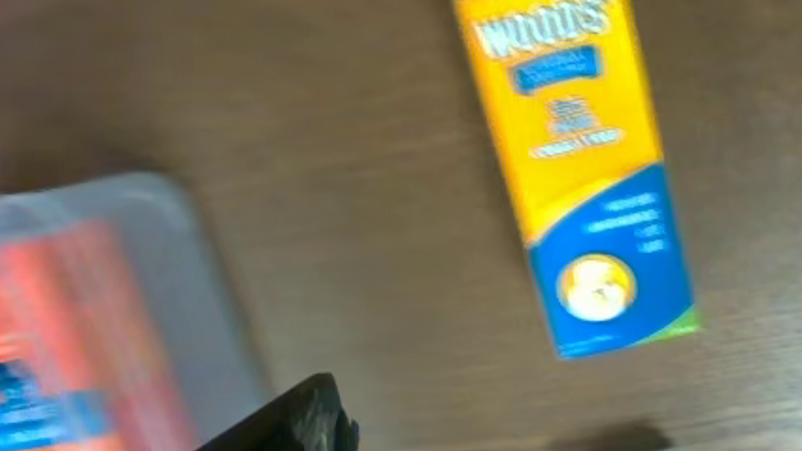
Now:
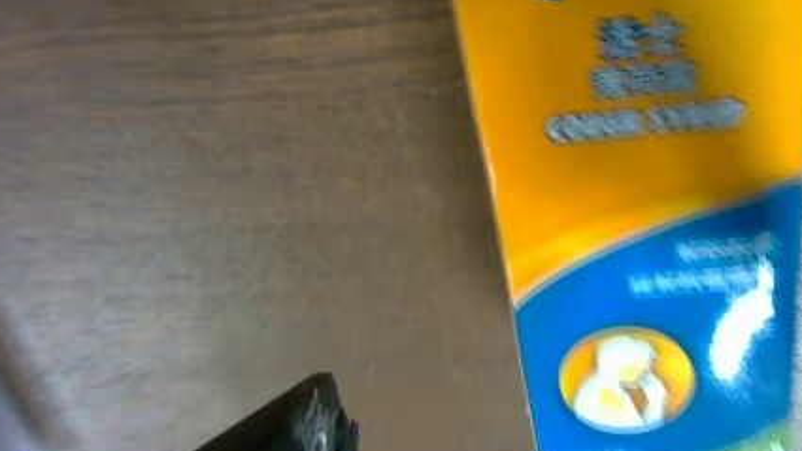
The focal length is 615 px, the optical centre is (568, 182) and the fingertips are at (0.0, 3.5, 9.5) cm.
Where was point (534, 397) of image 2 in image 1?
[548, 304]
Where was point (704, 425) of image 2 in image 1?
[648, 309]
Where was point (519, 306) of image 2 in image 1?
[532, 247]
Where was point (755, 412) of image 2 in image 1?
[675, 298]
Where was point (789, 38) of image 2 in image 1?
[635, 98]
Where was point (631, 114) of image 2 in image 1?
[571, 141]
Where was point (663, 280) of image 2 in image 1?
[603, 224]
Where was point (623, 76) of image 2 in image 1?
[564, 124]
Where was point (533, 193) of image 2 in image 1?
[532, 185]
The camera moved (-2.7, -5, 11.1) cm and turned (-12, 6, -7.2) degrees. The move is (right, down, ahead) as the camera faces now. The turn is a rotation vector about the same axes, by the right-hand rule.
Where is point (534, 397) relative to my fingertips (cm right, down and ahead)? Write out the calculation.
In image 1: (548, 304)
Lens distortion: small
Without the rotation = (548, 304) rotated by (12, -6, 7.2) degrees = (477, 167)
Disparity in y = 167 - 397 = -230 px
Pixels from centre = 167 - 182 = -15 px
Depth = (focal length · move down - pixels from centre · move ahead) / disparity = (615 · (-5) - (-15) · 11.1) / (-230) = (-3075 - (-166.5)) / (-230) = -2908.5 / (-230) = 12.6 cm
Right of the camera = (x - centre x) · depth / focal length = (534 - 568) · 12.6 / 615 = -0.7 cm
Down from the camera = (y - centre y) · depth / focal length = (397 - 182) · 12.6 / 615 = 4.4 cm
From the fingertips = (right, down, depth) - fingertips = (-0.7, 4.4, 12.6) - (0.0, 3.5, 9.5) = (-0.7, 0.9, 3.1) cm
Between the fingers? no
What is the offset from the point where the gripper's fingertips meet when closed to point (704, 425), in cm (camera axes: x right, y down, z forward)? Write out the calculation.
In image 1: (648, 309)
Lens distortion: small
Without the rotation = (648, 309) rotated by (12, -6, 7.2) degrees = (574, 183)
Disparity in y = 183 - 425 = -242 px
Pixels from centre = 183 - 182 = 1 px
Depth = (focal length · move down - pixels from centre · move ahead) / disparity = (615 · (-5) - 1 · 11.1) / (-242) = (-3075 - 11.1) / (-242) = -3086.1 / (-242) = 12.8 cm
Right of the camera = (x - centre x) · depth / focal length = (704 - 568) · 12.8 / 615 = 2.8 cm
Down from the camera = (y - centre y) · depth / focal length = (425 - 182) · 12.8 / 615 = 5.1 cm
From the fingertips = (right, down, depth) - fingertips = (2.8, 5.1, 12.8) - (0.0, 3.5, 9.5) = (2.8, 1.6, 3.3) cm
Between the fingers? no
